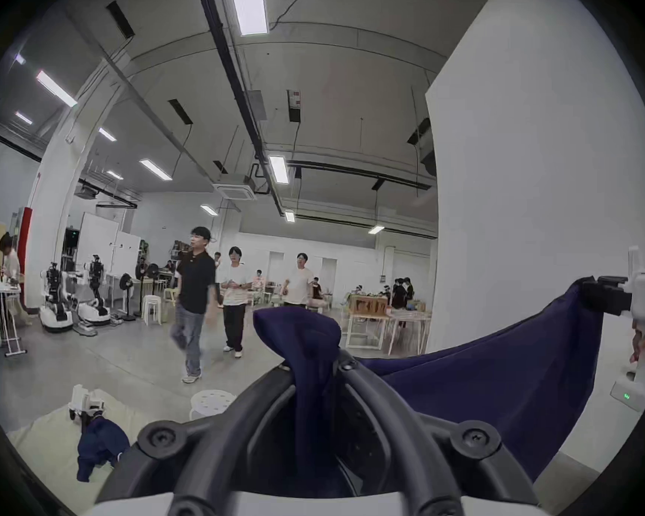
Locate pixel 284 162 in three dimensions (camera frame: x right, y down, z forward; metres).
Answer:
(-0.723, -1.858, 3.802)

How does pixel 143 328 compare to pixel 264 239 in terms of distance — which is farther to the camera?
pixel 264 239

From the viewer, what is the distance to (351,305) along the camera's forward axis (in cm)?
412.6

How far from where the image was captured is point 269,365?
2.762 meters

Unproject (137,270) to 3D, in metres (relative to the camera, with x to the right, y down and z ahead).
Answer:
(-4.030, 0.228, 3.458)

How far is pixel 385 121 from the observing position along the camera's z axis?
4465 mm

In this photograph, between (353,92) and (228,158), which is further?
(228,158)

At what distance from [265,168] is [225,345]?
378.4cm

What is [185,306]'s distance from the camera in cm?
188.4

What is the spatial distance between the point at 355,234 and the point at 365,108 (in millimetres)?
4280

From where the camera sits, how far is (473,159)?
37.00 inches

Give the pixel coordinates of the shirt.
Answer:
[483,380]

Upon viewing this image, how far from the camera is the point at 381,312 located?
4.020 meters

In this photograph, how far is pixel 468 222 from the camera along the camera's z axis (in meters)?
0.996

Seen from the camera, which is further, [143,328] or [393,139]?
[393,139]

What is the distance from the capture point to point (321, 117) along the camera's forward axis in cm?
464.1

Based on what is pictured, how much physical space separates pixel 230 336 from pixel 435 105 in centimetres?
383.6

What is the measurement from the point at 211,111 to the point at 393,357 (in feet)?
23.453
